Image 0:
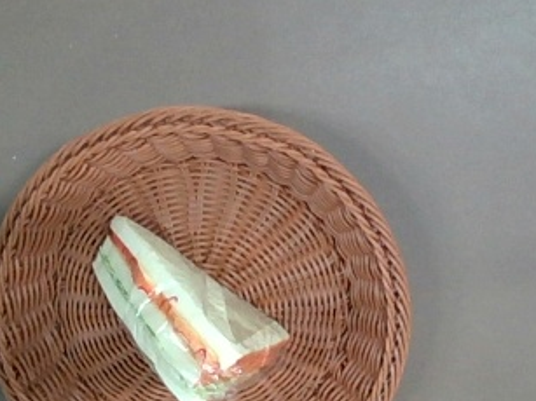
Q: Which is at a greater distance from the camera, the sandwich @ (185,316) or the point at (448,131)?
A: the point at (448,131)
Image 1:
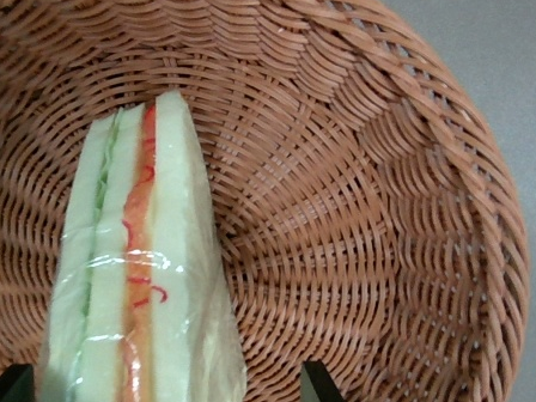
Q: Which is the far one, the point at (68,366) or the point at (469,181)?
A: the point at (469,181)
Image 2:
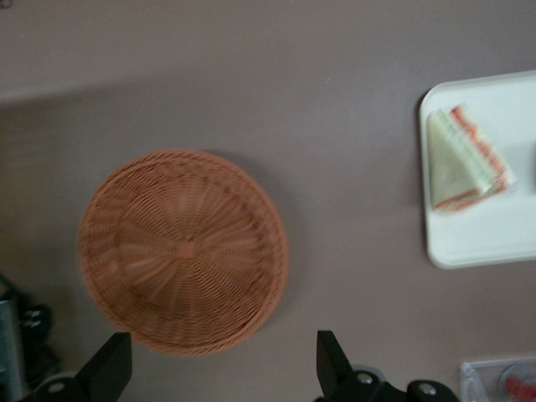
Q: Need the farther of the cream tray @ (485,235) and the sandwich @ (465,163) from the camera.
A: the cream tray
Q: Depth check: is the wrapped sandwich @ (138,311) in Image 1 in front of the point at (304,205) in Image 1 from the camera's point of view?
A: yep
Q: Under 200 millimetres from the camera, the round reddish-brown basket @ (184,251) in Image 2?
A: nope
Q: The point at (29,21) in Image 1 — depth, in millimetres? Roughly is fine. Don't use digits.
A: one hundred seventy-three millimetres
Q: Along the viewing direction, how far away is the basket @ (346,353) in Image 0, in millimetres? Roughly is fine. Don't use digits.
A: four hundred ninety-eight millimetres
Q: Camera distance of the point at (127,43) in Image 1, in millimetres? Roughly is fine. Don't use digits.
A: one hundred ninety-eight millimetres
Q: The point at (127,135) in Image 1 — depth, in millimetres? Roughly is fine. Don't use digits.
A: one hundred eighty-three millimetres
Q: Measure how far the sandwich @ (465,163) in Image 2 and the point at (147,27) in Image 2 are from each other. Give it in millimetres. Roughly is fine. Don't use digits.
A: four hundred sixty-seven millimetres
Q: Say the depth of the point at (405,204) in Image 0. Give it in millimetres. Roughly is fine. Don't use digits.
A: five hundred millimetres
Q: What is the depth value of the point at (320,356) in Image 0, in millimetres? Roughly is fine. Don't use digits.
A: five hundred five millimetres
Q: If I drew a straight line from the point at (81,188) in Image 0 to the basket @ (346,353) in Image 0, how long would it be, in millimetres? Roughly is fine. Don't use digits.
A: two hundred twenty-five millimetres
